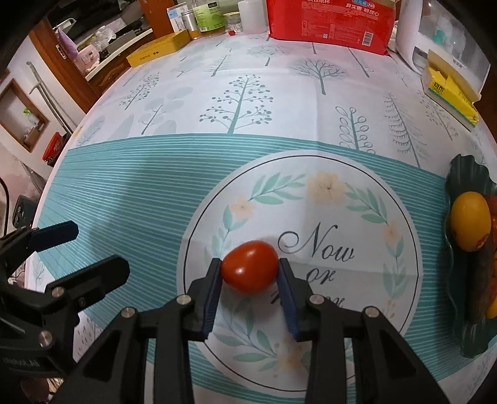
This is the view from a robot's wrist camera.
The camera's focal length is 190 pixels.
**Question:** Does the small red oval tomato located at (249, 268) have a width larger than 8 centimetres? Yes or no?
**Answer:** No.

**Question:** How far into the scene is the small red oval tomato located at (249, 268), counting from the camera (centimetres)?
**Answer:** 10.4 centimetres.

